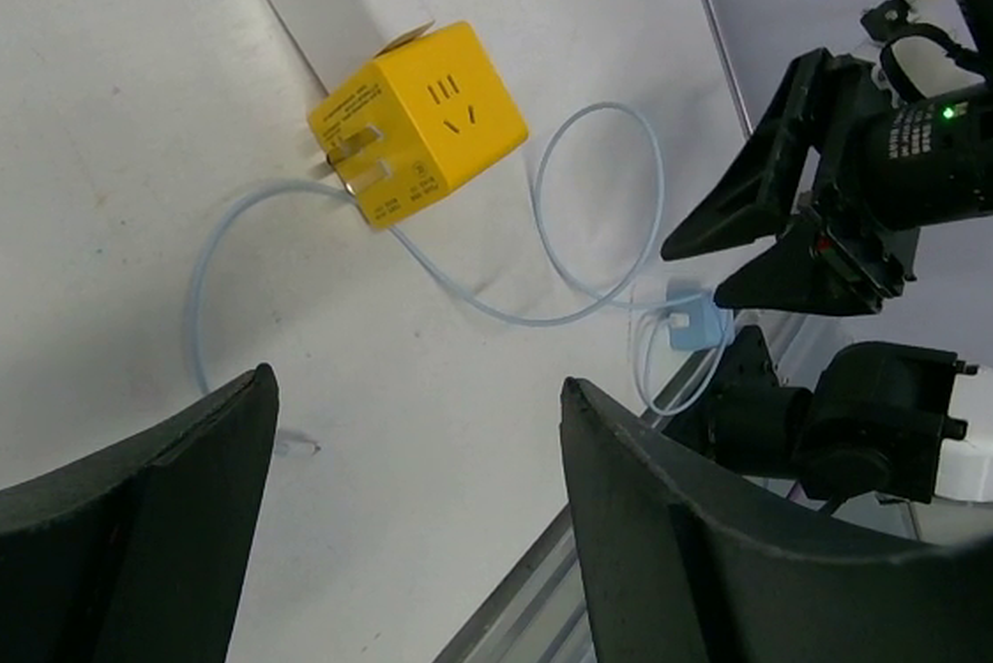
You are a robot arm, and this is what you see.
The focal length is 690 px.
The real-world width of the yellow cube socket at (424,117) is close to 6 cm.
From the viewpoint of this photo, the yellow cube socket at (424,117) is 27 cm away.
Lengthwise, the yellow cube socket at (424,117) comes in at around 8 cm.
